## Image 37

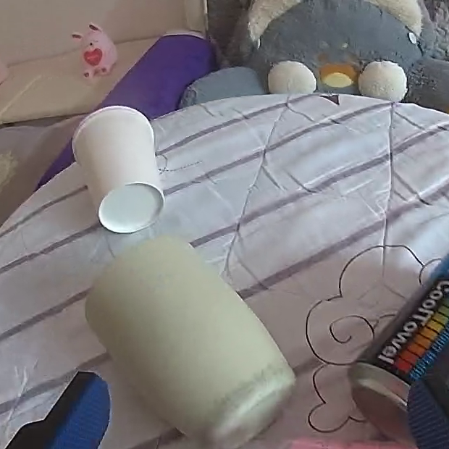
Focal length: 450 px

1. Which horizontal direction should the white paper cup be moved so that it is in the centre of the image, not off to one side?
Right
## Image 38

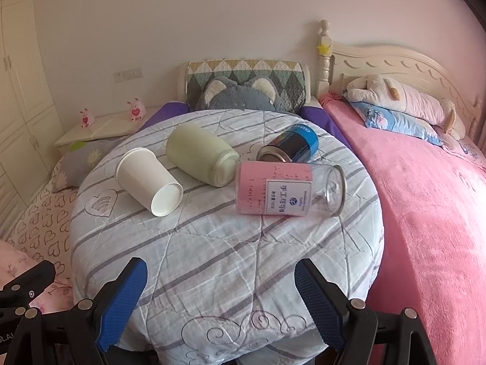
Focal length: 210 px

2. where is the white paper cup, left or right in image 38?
Left
